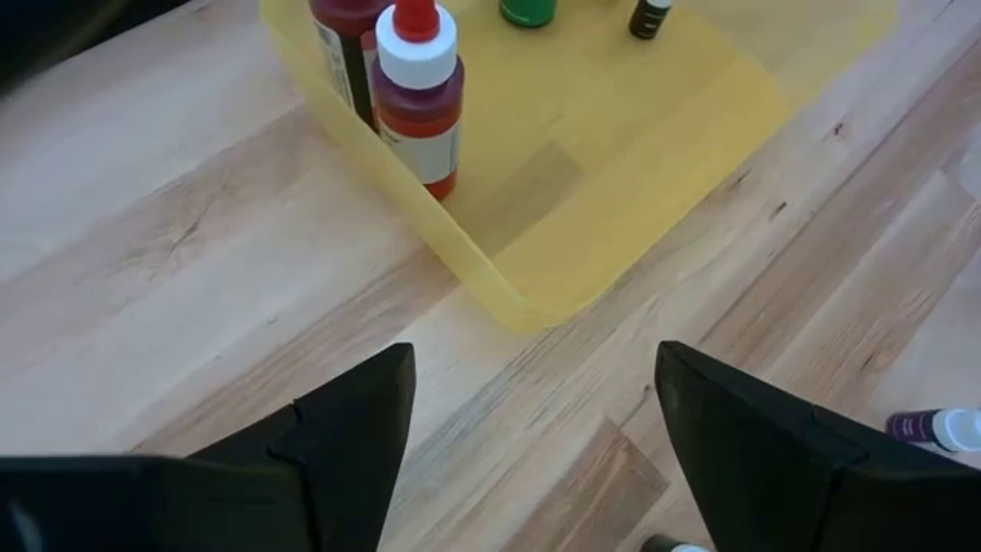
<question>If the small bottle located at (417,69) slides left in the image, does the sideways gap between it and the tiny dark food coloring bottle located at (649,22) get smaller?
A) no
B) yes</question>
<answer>A</answer>
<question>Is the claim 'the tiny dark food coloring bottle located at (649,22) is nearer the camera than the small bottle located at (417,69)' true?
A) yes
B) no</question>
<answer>B</answer>
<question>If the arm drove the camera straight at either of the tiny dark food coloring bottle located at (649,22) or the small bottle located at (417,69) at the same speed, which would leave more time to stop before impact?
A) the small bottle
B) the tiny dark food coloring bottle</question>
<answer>B</answer>
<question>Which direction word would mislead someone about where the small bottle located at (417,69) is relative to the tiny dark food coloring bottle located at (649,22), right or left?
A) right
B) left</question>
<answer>A</answer>
